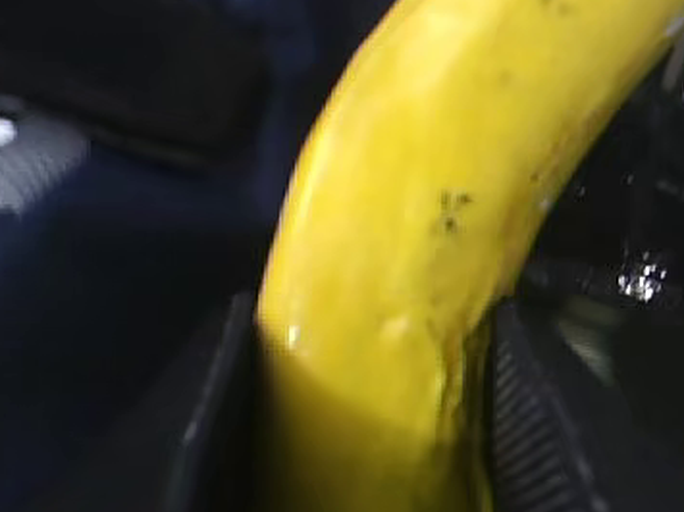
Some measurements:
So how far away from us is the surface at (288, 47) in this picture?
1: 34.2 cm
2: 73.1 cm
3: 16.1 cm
3
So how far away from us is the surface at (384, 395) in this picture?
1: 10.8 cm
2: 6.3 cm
1
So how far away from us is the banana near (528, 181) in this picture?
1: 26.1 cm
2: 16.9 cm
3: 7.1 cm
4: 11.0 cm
4
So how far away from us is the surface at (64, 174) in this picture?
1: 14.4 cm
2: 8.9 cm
1
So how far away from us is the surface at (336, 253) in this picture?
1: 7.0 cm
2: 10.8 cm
2
